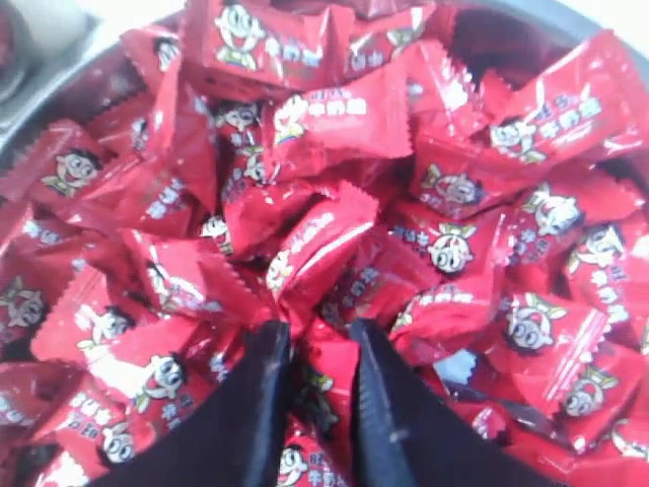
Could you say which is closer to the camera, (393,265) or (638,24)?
(393,265)

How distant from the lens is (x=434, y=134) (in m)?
0.13

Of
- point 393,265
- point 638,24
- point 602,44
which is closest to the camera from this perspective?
point 602,44

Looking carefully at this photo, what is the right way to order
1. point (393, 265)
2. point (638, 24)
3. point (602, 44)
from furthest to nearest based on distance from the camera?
point (638, 24) > point (393, 265) > point (602, 44)

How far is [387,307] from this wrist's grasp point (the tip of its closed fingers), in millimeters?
28

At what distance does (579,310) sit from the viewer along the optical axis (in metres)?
0.13

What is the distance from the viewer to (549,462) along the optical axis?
0.13m

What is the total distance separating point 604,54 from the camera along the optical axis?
0.12m

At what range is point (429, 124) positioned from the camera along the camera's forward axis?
0.431 feet

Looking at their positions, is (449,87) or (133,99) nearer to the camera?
(449,87)

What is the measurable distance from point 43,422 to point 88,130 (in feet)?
0.28

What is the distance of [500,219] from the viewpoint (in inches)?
5.46

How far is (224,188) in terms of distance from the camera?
144 millimetres

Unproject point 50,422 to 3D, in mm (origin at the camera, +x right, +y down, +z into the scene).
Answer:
(-75, 55, 138)

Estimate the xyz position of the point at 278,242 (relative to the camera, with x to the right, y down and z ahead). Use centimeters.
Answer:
(-1.3, 0.6, 14.3)

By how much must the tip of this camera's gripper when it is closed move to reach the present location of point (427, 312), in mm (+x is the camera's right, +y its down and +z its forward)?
(28, -8, 11)

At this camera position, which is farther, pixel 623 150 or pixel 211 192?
pixel 211 192

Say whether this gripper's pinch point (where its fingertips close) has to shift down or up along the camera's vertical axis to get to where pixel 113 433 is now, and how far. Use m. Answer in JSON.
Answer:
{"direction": "down", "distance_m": 0.025}

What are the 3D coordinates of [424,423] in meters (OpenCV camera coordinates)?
(0.015, 0.030, 0.074)

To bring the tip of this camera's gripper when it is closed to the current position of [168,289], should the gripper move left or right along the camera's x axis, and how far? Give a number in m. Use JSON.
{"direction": "left", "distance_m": 0.040}

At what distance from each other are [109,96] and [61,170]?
0.088 feet

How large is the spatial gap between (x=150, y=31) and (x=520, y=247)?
118 mm

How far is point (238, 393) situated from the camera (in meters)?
0.08

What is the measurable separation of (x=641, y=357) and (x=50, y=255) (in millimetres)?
158

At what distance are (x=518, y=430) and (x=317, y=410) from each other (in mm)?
65

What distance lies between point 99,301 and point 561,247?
127 millimetres

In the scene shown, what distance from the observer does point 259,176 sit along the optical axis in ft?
0.46
